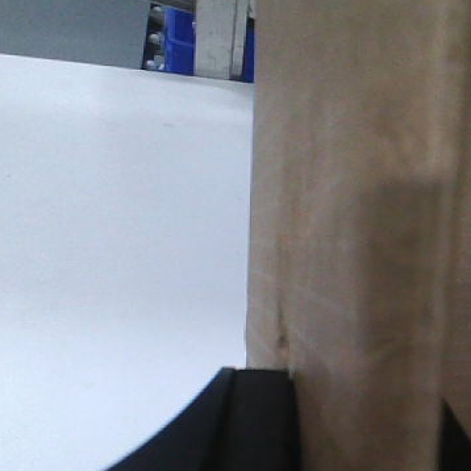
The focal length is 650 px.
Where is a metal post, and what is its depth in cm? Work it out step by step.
Location: (221, 29)
Opposite edges: (195, 29), (245, 32)
Apparent size = √((245 - 195)² + (32 - 29)²) = 50 px
Actual size ≈ 5.5 cm
Distance = focal length · actual size / apparent size = 650 · 5.5 / 50 = 71.5 cm
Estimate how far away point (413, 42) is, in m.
0.07
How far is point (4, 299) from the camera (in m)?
0.53
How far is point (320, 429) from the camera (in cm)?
9.2
